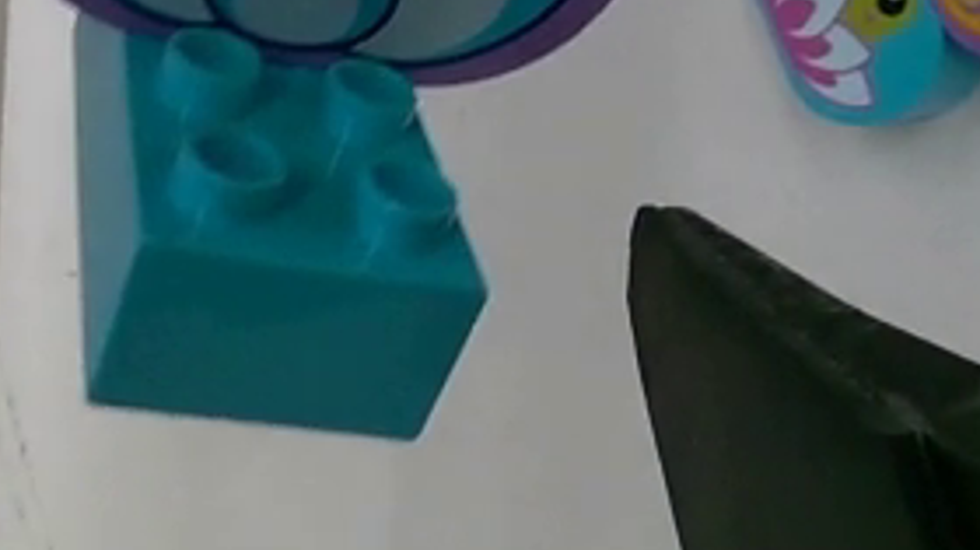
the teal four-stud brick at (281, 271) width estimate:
3.6 centimeters.
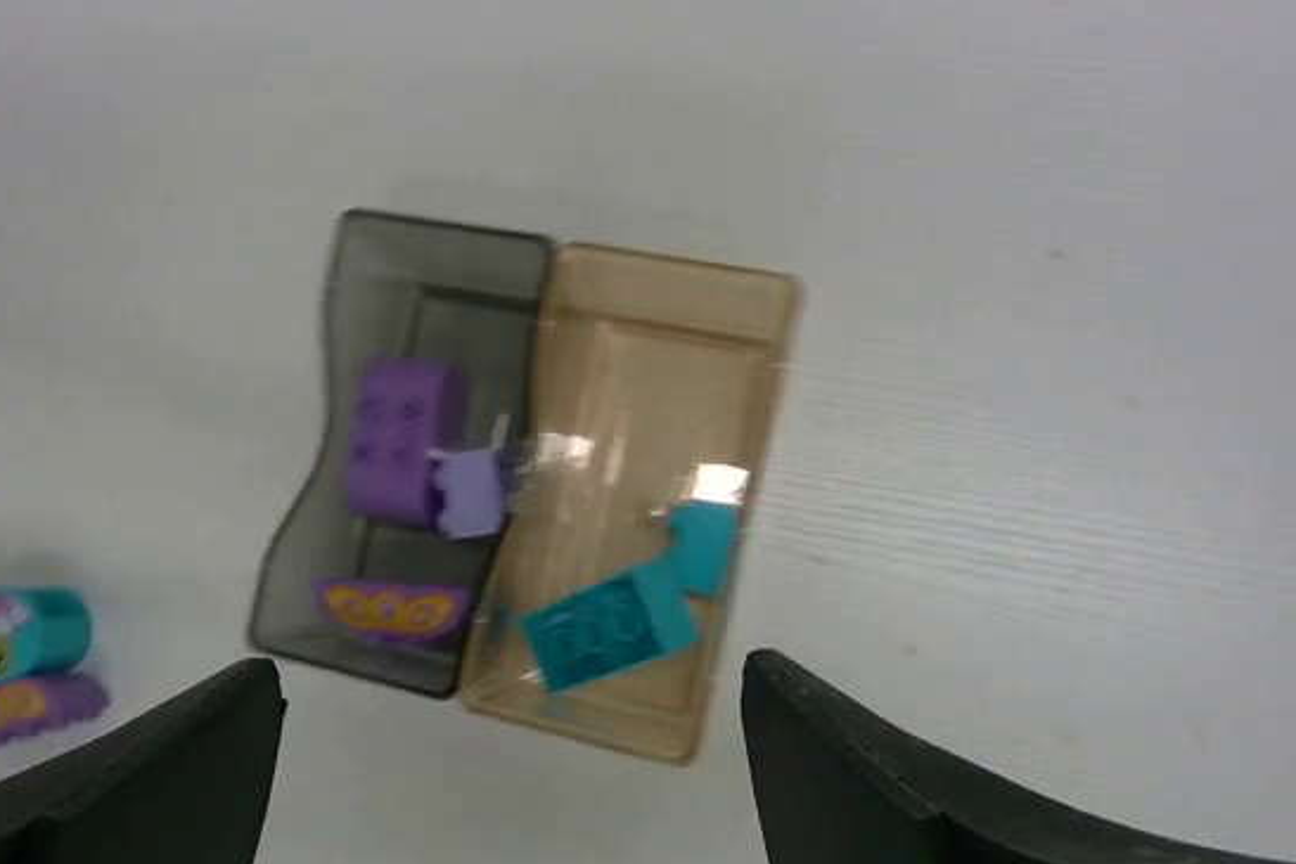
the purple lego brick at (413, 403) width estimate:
3.3 centimeters.
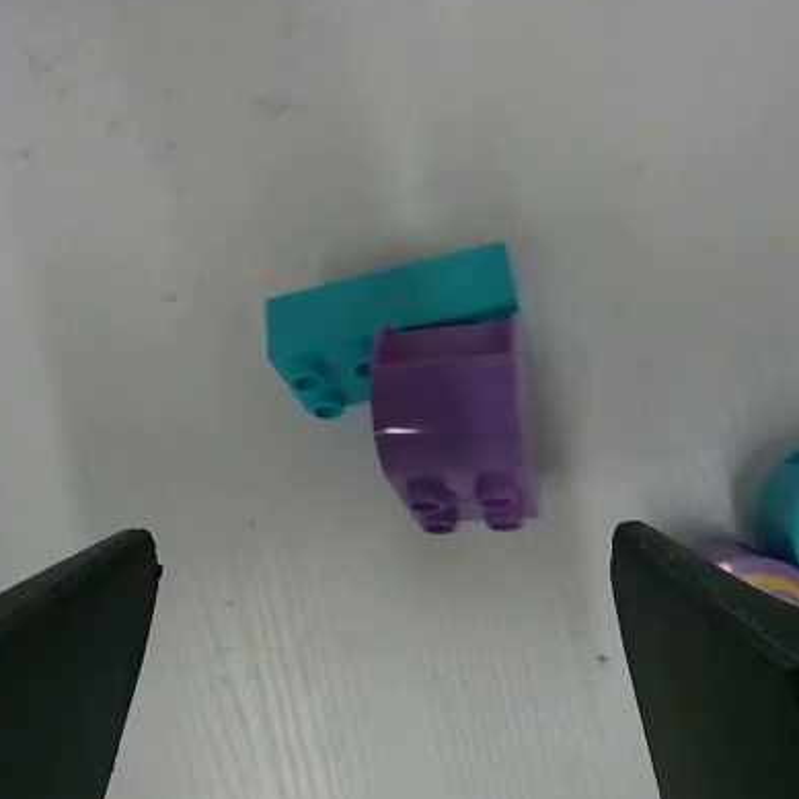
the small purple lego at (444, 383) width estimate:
3.2 centimeters.
